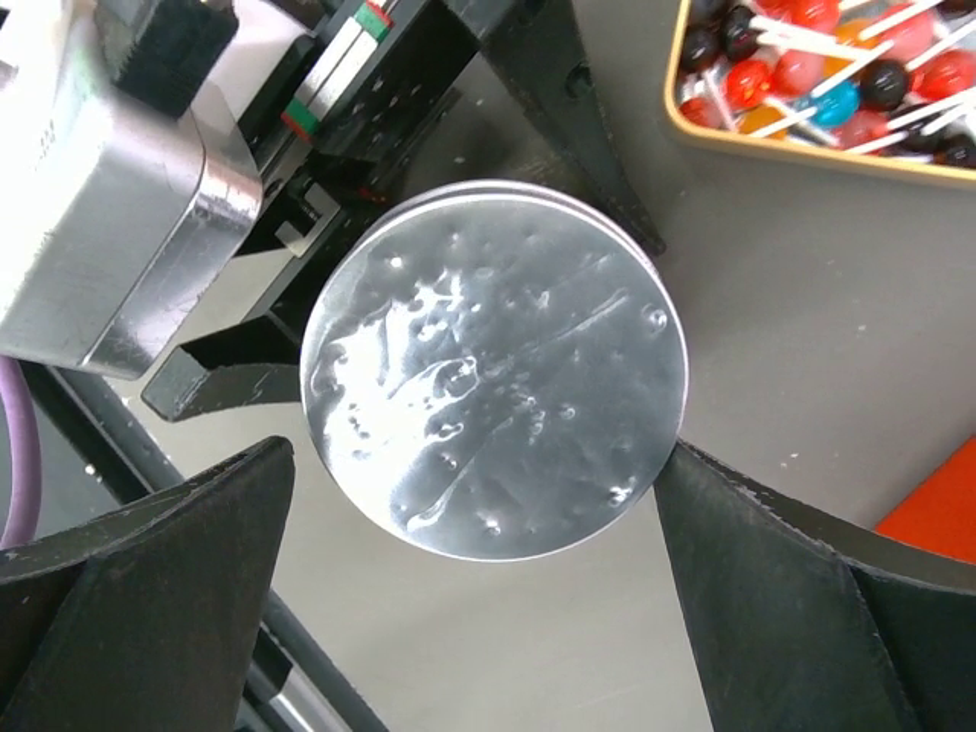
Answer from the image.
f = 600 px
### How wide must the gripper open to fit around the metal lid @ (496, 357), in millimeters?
84 millimeters.

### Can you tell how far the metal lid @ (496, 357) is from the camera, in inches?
5 inches.

